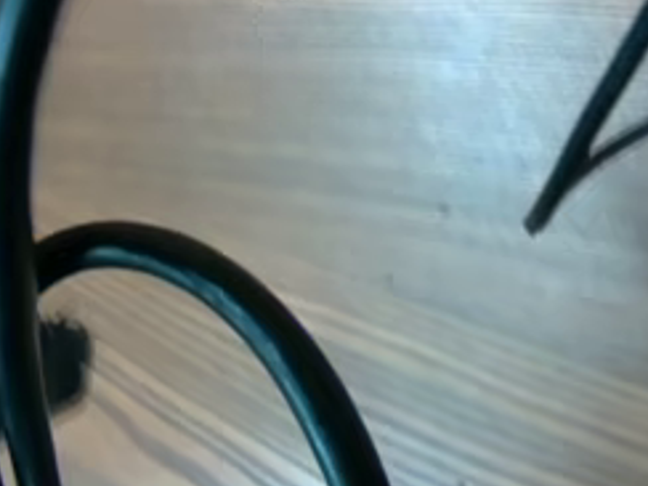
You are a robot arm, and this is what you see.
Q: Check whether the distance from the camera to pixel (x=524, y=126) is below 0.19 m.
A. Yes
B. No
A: B
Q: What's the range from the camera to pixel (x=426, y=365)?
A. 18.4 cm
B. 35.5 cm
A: B
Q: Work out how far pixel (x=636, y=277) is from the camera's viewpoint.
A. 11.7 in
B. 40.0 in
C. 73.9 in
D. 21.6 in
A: A
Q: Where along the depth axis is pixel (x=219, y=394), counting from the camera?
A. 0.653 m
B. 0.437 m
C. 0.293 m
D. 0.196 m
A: B
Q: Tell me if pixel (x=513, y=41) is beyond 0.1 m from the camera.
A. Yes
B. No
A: A
